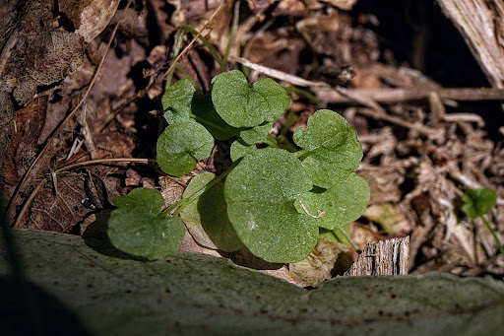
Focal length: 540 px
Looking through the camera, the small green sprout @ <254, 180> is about 11cm away.
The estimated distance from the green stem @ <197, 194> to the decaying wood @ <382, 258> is 4cm.
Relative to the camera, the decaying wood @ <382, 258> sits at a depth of 12cm.
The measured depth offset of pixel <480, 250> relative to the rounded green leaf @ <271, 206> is 4cm.
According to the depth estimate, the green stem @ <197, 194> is 12cm from the camera.
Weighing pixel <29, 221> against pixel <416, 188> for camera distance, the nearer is pixel <29, 221>.
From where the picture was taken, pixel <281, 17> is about 15cm away.
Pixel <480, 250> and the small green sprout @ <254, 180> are 7cm apart.
